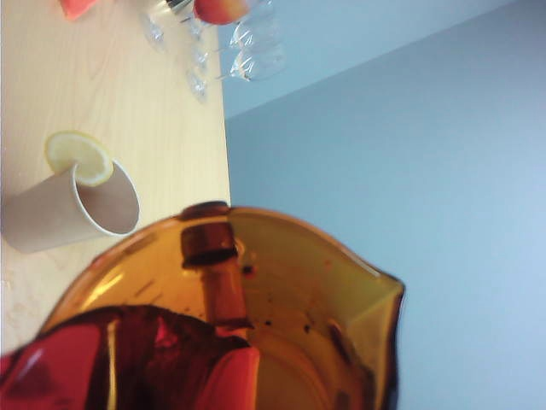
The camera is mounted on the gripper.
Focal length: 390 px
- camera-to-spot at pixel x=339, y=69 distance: 8.0 ft
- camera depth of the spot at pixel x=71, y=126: 1.4 ft
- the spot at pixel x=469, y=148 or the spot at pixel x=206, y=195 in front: the spot at pixel x=206, y=195
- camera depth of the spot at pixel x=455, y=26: 7.3 ft
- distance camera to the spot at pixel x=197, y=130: 2.5 ft
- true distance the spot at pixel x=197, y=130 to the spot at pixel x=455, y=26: 6.8 ft
